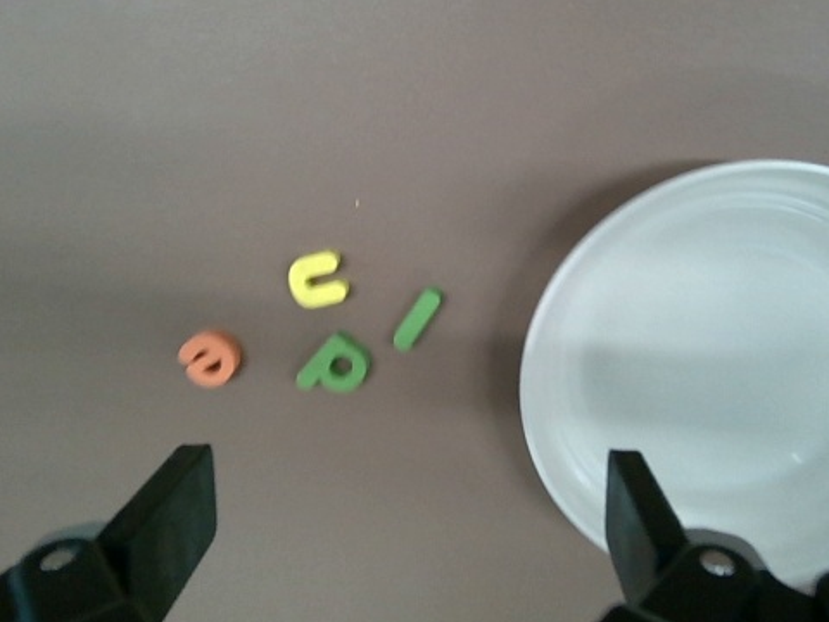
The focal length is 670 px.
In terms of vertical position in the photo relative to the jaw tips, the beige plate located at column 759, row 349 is further up.
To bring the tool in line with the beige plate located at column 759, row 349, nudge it right.
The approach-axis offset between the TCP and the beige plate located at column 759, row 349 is 0.138 m.
